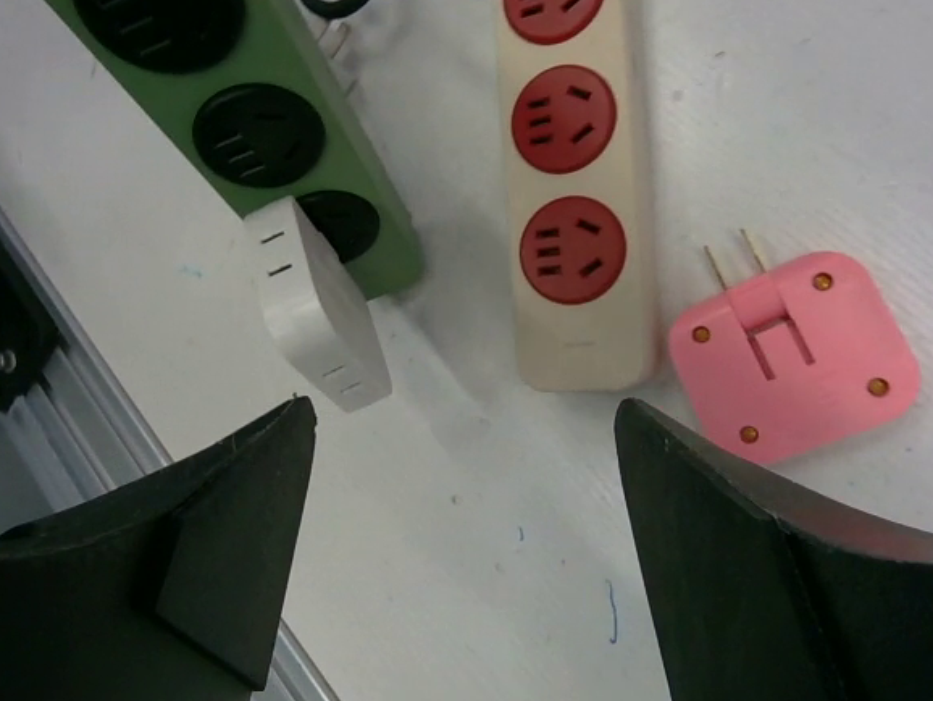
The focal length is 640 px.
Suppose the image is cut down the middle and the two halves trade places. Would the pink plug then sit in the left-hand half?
Yes.
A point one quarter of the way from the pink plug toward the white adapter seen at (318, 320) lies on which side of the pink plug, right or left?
Left.
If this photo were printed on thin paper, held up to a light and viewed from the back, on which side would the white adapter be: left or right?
Right.
